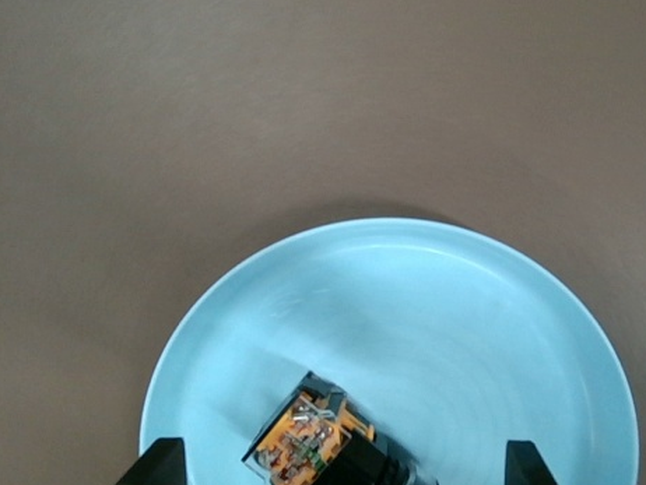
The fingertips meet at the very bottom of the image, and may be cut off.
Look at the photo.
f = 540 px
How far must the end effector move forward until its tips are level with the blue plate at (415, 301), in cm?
5.0
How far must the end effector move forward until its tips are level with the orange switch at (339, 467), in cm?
2.7
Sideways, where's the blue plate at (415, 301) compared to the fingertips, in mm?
24 right
